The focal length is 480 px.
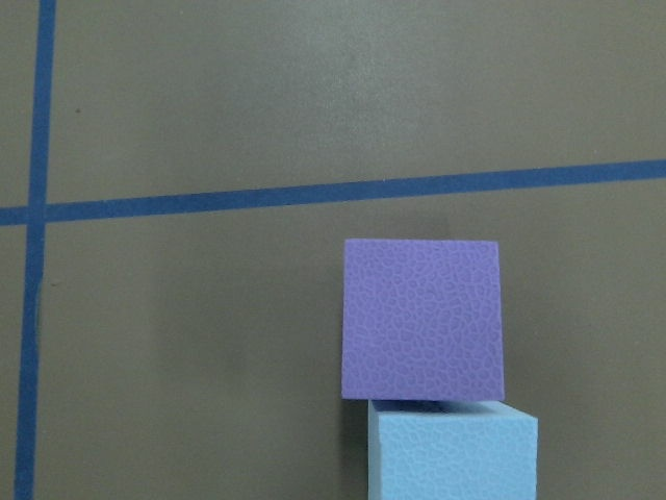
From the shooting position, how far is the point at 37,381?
0.802ft

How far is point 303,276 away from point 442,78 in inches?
5.26

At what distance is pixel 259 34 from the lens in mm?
273

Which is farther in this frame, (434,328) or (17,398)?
(17,398)

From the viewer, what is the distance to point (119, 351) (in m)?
0.25

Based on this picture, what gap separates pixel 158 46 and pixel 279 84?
74 millimetres

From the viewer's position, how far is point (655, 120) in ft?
0.85

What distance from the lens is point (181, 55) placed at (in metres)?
0.27

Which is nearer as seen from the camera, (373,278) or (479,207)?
(373,278)

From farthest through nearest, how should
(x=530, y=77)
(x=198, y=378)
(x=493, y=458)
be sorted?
(x=530, y=77) > (x=198, y=378) > (x=493, y=458)

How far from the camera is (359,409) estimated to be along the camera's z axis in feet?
0.78

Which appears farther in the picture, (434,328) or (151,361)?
(151,361)

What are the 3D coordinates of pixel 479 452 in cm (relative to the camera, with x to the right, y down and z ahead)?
(5.0, 7.0, 16.5)

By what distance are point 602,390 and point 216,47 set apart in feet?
0.90

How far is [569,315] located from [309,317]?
13.2 cm

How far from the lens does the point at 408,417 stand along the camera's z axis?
0.555 feet

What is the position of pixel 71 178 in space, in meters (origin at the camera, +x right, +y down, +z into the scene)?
(-0.143, -0.038, 0.262)

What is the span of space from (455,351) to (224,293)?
124 millimetres

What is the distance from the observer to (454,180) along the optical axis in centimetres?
25.6

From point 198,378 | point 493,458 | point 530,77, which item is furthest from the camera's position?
point 530,77

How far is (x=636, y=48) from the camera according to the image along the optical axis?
266 millimetres

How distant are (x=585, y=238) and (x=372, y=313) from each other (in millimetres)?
135

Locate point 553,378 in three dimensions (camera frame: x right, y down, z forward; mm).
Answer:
(109, 65, 238)
